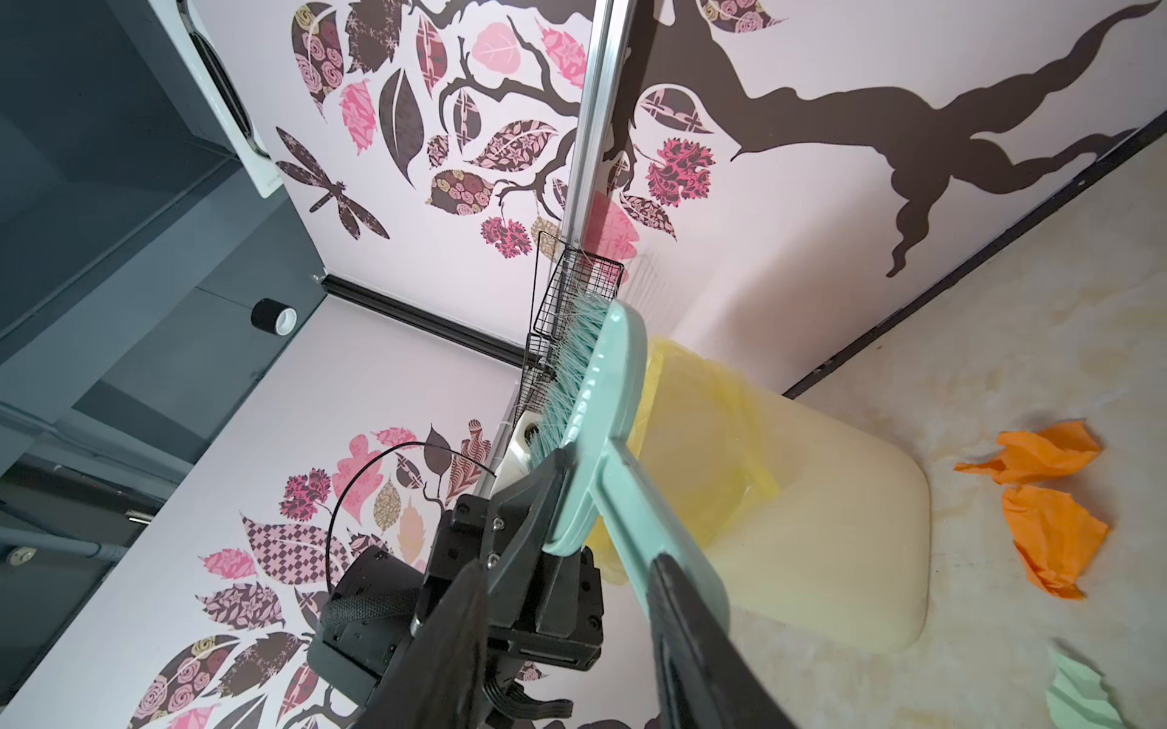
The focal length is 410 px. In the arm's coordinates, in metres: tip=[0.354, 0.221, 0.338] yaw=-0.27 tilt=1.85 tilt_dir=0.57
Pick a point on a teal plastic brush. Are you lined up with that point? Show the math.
Teal plastic brush: at (602, 350)
Where the gripper would land, going straight down: right of the picture
Offset right in the picture ≈ 0.078 m, ignoring height (the point only appears left of the landing spot because of the viewpoint)
Offset up in the picture ≈ 0.082 m
Picture right, in the arm's axes = (cos(yaw), sin(yaw)) = (cos(-0.27), sin(-0.27)) = (0.964, -0.267)
Picture up, in the arm's axes = (-sin(yaw), cos(yaw)) = (0.267, 0.964)
Move = offset right · picture right + offset up · picture up = 0.078 · (0.964, -0.267) + 0.082 · (0.267, 0.964) = (0.097, 0.058) m
Target = tip + move = (0.354, 0.221) + (0.097, 0.058) = (0.451, 0.279) m
Length of the move = √(0.097² + 0.058²) = 0.113 m
Lined up (within 0.02 m)? 0.113 ≥ 0.02, so no
